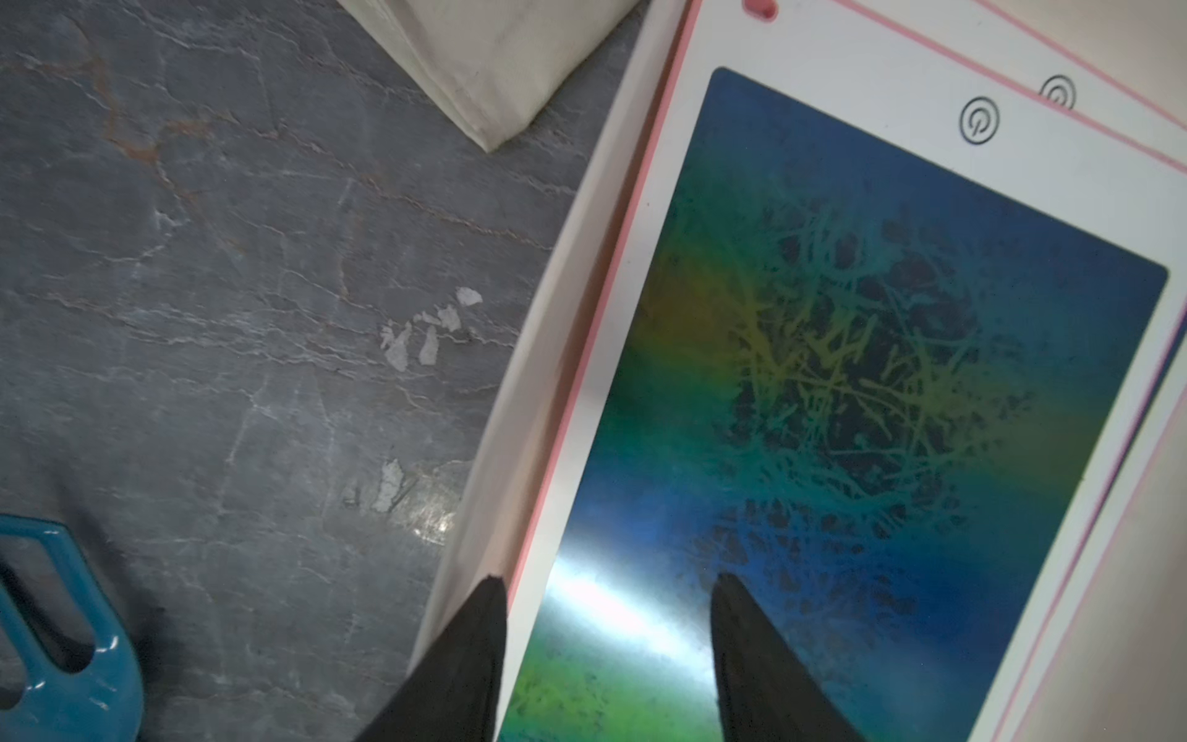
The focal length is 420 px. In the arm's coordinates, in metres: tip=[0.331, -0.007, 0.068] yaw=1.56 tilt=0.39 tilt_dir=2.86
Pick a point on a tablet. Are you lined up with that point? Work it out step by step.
Tablet: at (896, 292)
Going straight down, the gripper lands at: (585, 518)
Gap right in the image ≈ 0.098 m
Gap up in the image ≈ 0.068 m
Image right, in the arm's axes = (cos(yaw), sin(yaw)) = (cos(1.56), sin(1.56)) = (0.011, 1.000)
Image up, in the arm's axes = (-sin(yaw), cos(yaw)) = (-1.000, 0.011)
Move = gap right × image right + gap up × image up = 0.098 × (0.011, 1.000) + 0.068 × (-1.000, 0.011) = (-0.067, 0.099) m
New position = tip + move = (0.331, -0.007) + (-0.067, 0.099) = (0.264, 0.092) m
Length of the move = √((-0.067)² + 0.099²) = 0.120 m
Lined up (within 0.02 m)? 0.120 ≥ 0.02, so no
